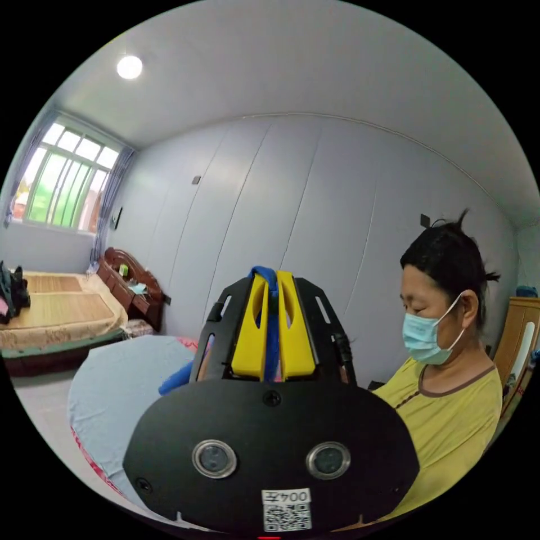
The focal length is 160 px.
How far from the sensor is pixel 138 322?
1.289 metres

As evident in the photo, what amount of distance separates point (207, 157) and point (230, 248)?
1244 mm

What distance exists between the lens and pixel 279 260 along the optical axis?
120.6 centimetres

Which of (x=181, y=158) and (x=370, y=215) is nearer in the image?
(x=370, y=215)

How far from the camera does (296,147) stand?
1203mm

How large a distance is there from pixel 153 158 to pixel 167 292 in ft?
7.792

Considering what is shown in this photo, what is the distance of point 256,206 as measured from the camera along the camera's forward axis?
1278mm

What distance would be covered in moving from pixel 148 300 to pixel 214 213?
1194 millimetres

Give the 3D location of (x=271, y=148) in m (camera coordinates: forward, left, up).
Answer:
(1.269, 0.022, 1.252)

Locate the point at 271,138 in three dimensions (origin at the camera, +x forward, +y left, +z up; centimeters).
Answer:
(126.8, 1.7, 140.0)

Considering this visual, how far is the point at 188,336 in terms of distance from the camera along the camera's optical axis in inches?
54.39

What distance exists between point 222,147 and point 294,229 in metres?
1.382

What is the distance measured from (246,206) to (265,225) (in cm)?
27.2

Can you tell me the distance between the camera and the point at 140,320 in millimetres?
1338

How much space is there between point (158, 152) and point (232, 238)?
7.959 ft

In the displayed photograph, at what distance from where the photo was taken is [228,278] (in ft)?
4.263

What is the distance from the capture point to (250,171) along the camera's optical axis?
1313 mm

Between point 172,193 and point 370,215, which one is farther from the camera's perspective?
point 172,193

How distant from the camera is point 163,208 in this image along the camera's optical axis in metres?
1.576

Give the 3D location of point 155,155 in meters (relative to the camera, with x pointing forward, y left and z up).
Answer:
(1.767, 2.028, 2.046)
